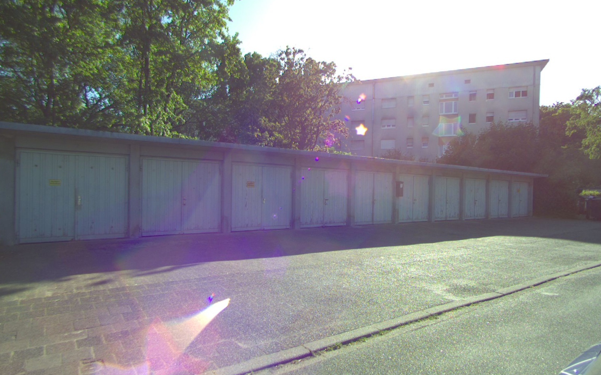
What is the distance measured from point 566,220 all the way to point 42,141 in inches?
958

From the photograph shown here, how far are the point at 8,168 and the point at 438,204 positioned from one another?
57.6ft

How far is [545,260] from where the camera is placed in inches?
347

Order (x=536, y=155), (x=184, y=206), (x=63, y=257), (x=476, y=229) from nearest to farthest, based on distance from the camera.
(x=63, y=257)
(x=184, y=206)
(x=476, y=229)
(x=536, y=155)

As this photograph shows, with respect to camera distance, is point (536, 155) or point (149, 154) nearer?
point (149, 154)

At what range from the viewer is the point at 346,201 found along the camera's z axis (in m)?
14.9

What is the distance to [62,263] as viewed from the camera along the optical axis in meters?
6.43

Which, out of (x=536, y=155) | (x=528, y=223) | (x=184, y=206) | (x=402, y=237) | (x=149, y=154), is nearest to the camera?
(x=149, y=154)

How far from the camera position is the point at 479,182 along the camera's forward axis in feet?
69.0

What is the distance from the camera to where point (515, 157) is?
1001 inches

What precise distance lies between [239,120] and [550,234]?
2374 cm

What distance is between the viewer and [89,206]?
935cm

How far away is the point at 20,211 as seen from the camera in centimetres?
846

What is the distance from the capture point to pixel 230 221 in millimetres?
11567

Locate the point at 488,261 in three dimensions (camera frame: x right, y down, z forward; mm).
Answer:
(4282, 1640, 8339)

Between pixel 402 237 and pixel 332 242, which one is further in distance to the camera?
pixel 402 237

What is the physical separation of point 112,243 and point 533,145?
2636cm

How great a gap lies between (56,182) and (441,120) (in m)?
45.1

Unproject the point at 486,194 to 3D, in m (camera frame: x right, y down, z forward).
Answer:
(10.93, 0.39, 21.53)

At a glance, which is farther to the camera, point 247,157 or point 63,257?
point 247,157

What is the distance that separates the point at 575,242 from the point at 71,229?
50.7 ft

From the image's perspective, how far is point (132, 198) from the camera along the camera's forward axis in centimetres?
984

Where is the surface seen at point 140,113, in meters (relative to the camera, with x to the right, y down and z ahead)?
(-6.88, -3.05, 15.16)
